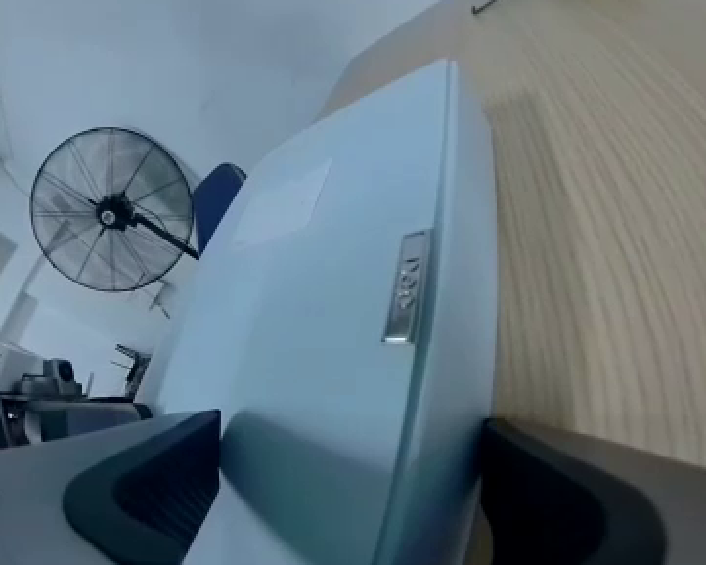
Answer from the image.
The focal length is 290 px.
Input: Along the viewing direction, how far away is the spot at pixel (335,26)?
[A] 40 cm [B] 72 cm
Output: B
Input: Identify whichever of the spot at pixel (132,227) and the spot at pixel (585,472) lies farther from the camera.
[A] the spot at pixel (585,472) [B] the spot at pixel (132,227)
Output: B
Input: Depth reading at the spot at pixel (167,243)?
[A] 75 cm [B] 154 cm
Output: B
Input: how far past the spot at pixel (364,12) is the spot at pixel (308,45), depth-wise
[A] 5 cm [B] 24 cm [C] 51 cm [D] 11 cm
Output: D
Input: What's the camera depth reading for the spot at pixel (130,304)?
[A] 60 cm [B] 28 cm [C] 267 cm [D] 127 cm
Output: C
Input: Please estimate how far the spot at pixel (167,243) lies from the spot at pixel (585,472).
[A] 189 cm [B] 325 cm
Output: A
